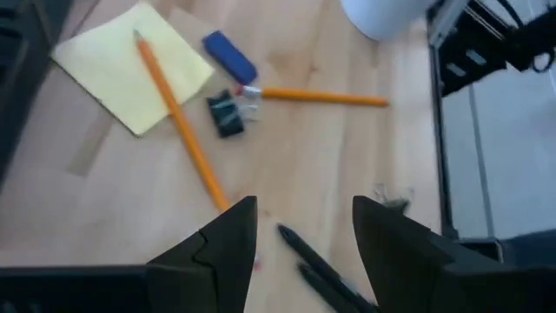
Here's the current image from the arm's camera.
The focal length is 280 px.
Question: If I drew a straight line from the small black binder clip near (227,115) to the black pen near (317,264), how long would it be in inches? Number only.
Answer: 5.1

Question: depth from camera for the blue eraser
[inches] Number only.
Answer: 9.1

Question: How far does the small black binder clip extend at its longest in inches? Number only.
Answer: 1.3

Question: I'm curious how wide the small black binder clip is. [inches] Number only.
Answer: 0.8

